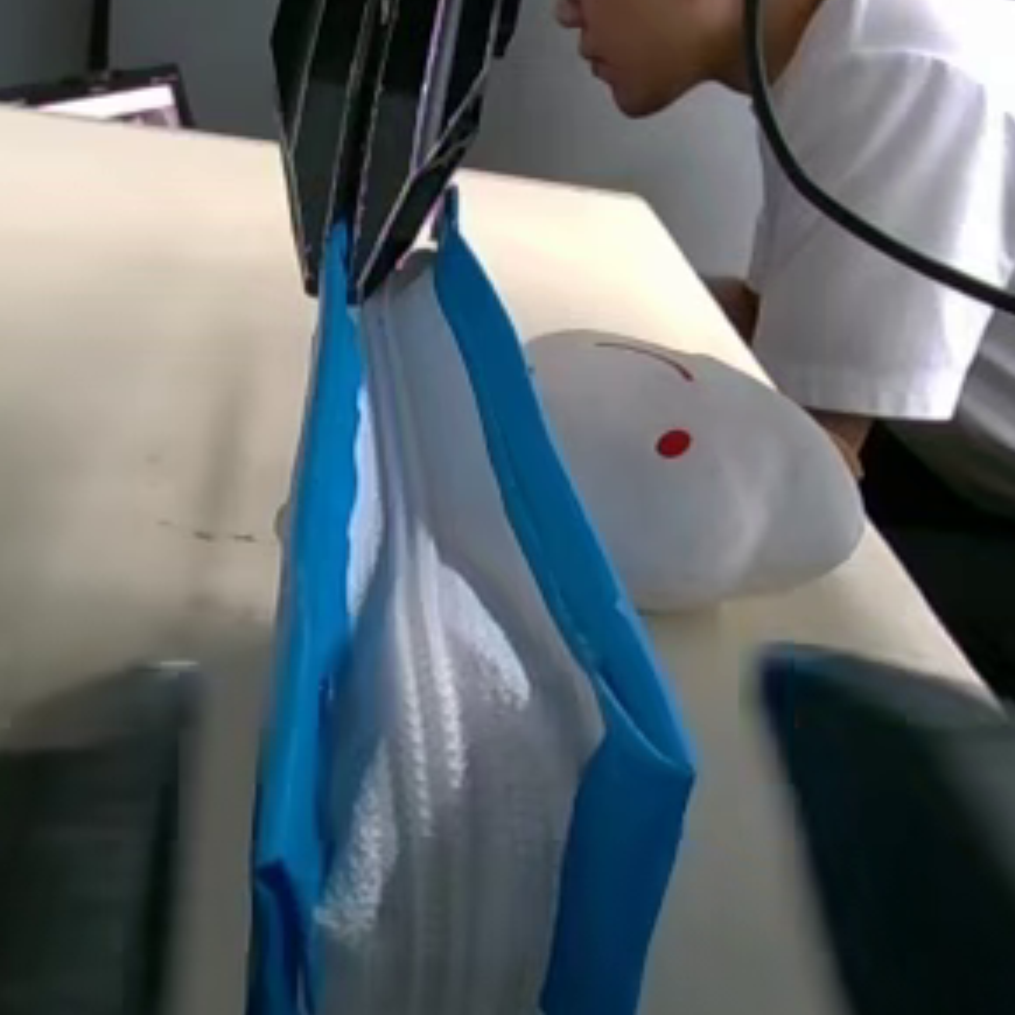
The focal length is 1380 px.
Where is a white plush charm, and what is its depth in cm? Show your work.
Pixel: (715, 491)
Edge pixels: (656, 346), (762, 594)
Size in pixels = √((762 − 656)² + (594 − 346)²) = 270 px
Real size ≈ 5.4 cm
Depth = focal length × real size ÷ size in pixels = 1380 × 5.4 ÷ 270 = 27.6 cm
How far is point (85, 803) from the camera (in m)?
0.078
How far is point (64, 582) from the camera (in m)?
0.256
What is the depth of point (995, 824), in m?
0.073
